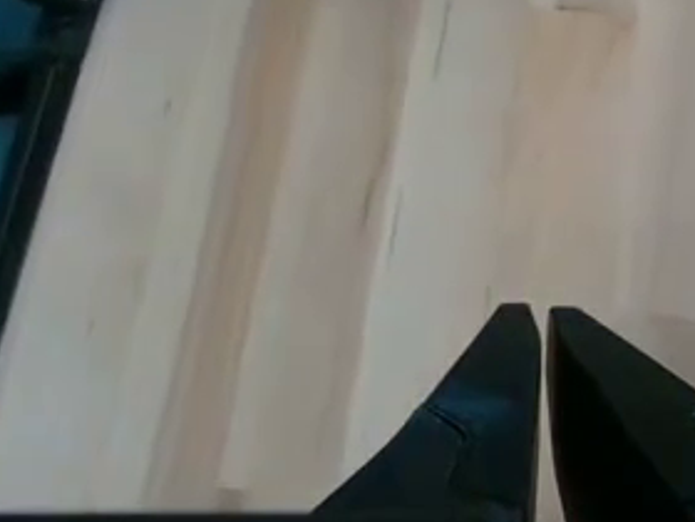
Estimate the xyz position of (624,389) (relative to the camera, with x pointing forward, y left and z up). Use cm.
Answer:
(7.6, -2.7, -1.2)

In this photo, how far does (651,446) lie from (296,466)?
0.806 feet

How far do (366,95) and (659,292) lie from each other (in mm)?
139

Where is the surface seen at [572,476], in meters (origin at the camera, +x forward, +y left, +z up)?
(0.087, -0.025, -0.024)

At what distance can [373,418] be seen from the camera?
297 millimetres

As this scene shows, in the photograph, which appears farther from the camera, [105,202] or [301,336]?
[105,202]

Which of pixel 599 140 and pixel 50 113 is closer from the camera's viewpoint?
pixel 599 140

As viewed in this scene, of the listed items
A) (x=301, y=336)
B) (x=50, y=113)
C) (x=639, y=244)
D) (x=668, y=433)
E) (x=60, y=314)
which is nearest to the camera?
(x=668, y=433)

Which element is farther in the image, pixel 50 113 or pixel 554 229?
pixel 50 113

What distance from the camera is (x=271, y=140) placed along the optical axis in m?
0.333

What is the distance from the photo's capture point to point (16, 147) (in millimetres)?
357

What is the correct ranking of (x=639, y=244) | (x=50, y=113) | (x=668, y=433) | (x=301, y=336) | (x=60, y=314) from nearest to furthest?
(x=668, y=433), (x=639, y=244), (x=301, y=336), (x=60, y=314), (x=50, y=113)

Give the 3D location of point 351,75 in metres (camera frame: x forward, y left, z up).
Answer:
(0.332, -0.003, 0.076)

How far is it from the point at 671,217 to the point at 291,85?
16.2 centimetres

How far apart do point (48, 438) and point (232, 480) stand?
0.238 feet

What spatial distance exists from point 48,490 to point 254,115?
16.0cm

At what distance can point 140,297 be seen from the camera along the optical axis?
1.079ft

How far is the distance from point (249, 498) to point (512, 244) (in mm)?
132

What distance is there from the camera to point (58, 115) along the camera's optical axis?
357mm

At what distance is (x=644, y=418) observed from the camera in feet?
0.230

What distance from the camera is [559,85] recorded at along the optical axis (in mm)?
311

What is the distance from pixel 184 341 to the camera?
32.1 cm

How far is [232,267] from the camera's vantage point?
32.3 centimetres
